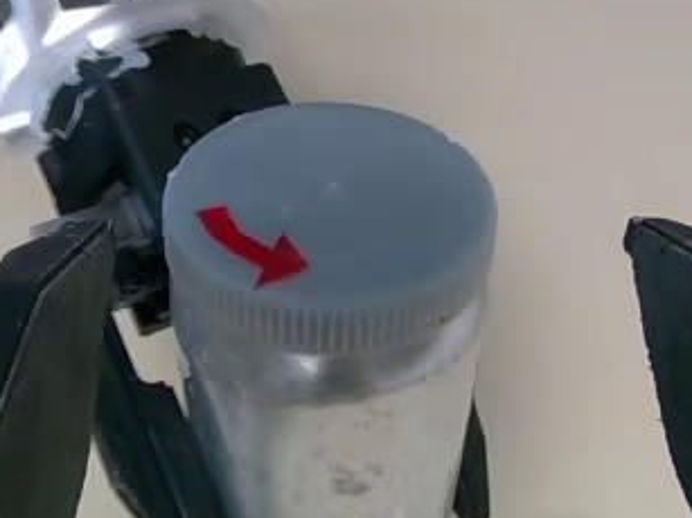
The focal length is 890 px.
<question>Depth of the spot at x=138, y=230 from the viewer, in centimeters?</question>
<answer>I'd say 18 cm.</answer>
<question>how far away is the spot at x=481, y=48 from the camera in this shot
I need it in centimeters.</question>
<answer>Estimated at 47 cm.</answer>
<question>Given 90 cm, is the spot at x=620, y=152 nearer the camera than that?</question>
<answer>yes</answer>
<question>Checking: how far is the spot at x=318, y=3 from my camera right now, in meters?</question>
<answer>It's 0.49 m away.</answer>
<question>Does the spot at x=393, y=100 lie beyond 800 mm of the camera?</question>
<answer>no</answer>
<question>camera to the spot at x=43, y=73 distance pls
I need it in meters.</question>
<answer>Roughly 0.19 m.</answer>
